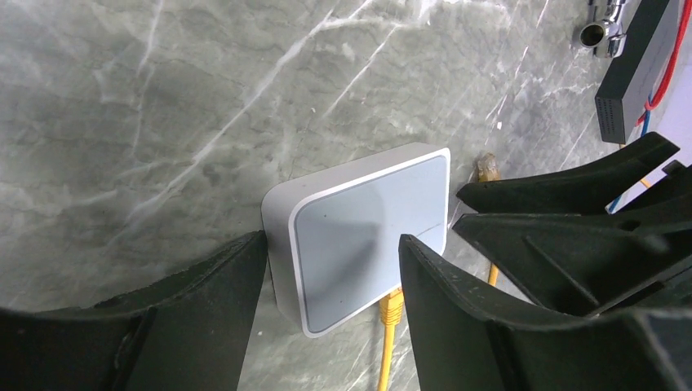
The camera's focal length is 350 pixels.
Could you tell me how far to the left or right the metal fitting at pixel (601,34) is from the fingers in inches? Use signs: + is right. 8.5
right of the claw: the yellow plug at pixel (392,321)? Yes
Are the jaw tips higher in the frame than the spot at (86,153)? No
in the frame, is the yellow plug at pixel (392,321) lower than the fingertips Yes
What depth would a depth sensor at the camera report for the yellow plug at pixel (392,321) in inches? 8.8
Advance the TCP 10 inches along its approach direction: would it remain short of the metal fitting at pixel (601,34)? No
